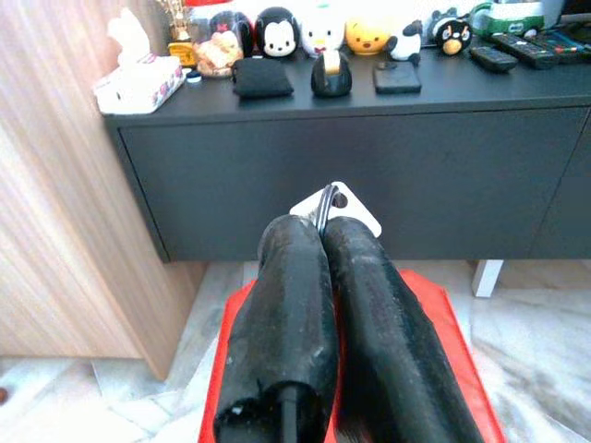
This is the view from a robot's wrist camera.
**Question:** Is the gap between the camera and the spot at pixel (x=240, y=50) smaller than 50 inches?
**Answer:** yep

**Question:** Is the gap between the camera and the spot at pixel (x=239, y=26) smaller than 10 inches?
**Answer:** nope

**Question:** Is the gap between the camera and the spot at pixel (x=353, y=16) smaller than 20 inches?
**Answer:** nope

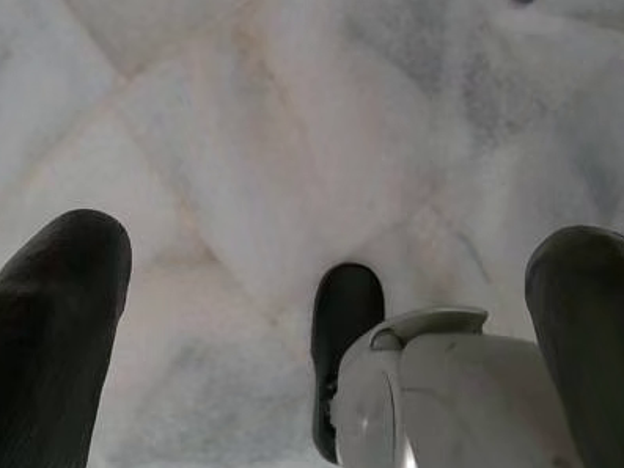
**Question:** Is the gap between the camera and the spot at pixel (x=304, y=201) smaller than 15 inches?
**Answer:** nope

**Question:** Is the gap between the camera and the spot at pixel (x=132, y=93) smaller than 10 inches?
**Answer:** nope

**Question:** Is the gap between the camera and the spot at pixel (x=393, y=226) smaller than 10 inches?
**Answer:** nope

